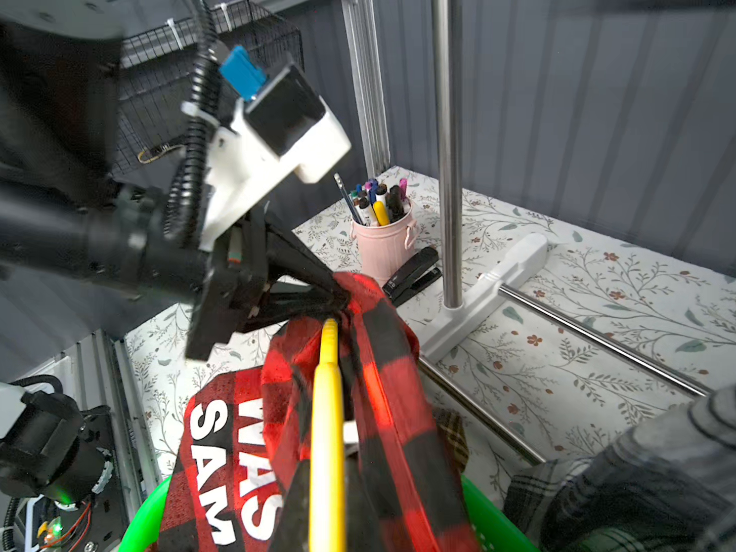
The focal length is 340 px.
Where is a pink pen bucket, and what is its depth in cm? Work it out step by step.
Position in the image: (385, 245)
Edge pixels: (360, 256), (414, 242)
Span in the image = sqrt((414 - 360)**2 + (256 - 242)**2) = 56 px
Physical span ~ 8.4 cm
Depth = focal length * physical span / span in the image = 340 * 8.4 / 56 = 51.0 cm
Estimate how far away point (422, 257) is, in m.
0.529
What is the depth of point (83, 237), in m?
0.154
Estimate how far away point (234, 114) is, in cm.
14.9
